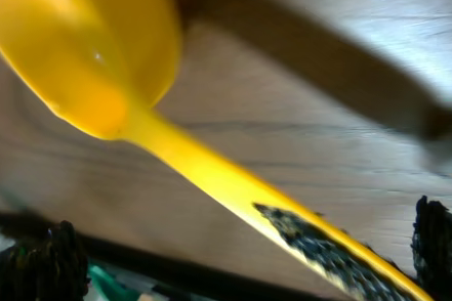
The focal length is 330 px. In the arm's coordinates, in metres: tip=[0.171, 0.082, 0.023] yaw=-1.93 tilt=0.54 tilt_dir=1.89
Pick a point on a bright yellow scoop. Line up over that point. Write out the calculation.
Bright yellow scoop: pixel (68, 1)
Going straight down, the gripper lands at: (284, 151)
Gap right in the picture ≈ -0.060 m
Gap up in the picture ≈ 0.053 m
Picture right, in the arm's axes = (cos(yaw), sin(yaw)) = (cos(-1.93), sin(-1.93)) = (-0.352, -0.936)
Picture up, in the arm's axes = (-sin(yaw), cos(yaw)) = (0.936, -0.352)
Move = gap right × picture right + gap up × picture up = -0.060 × (-0.352, -0.936) + 0.053 × (0.936, -0.352) = (0.071, 0.038) m
New position = tip + move = (0.171, 0.082) + (0.071, 0.038) = (0.242, 0.120) m
Distance to move = √(0.071² + 0.038²) = 0.081 m
Lined up before the move (within 0.02 m)? 0.081 ≥ 0.02, so no
